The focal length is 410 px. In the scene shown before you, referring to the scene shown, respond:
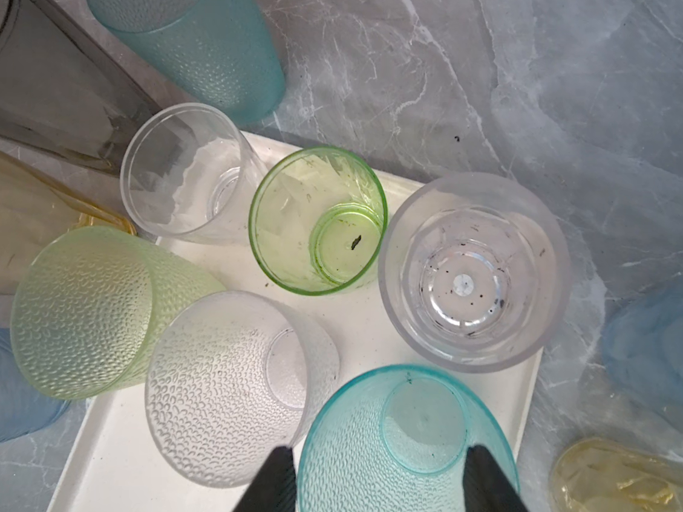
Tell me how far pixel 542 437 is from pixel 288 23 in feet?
1.113

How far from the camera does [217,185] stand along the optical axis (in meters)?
0.314

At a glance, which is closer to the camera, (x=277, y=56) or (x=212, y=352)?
(x=212, y=352)

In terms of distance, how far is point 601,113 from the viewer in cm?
25.8

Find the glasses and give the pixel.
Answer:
[319,220]

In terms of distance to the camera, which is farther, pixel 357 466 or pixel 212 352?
pixel 212 352

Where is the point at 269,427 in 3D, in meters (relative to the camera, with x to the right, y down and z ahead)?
(-0.029, 0.067, 0.179)

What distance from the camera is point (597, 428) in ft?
0.766

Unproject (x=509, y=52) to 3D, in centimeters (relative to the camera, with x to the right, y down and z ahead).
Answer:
(12.4, -14.1, 28.2)

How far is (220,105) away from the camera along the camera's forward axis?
28.8 cm

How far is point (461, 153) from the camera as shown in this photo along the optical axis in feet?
0.915

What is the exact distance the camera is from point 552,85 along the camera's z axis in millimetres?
270

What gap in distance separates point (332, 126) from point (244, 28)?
0.297 feet

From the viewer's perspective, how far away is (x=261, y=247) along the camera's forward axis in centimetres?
22.1

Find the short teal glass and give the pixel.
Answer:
[403, 487]

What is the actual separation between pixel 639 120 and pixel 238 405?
0.293 meters

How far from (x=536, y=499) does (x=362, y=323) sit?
14.2cm

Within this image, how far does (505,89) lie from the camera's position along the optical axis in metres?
0.278

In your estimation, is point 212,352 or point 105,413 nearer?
point 212,352
